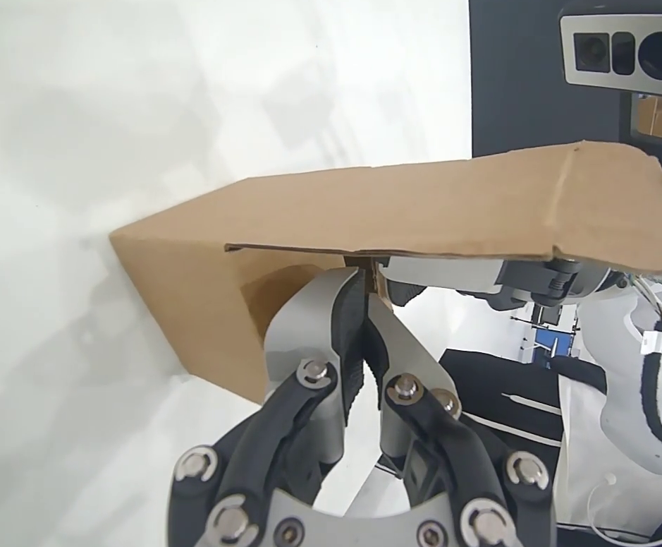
Now find how far point (201, 99) is from point (327, 152). I need it in centimeters.
Somewhere around 9.5 centimetres.

Need depth of point (201, 99) from the camera. I need it in centimeters.
It's roughly 16.8 centimetres from the lens.

How far away from the viewer does point (227, 519) sit? I need it in centimeters.
Close to 5.8 centimetres.

Who is nearer to the camera, point (232, 103) or point (552, 411)?
Looks like point (232, 103).

Please report the distance between the lens and point (429, 435). I need it in centimeters.
It's 7.5 centimetres away.

Need to know the nearer one: point (522, 3) or point (327, 152).
I'd say point (327, 152).

Checking: how far is point (227, 519) from point (552, 411)? I need it in centimeters.
79.4 centimetres

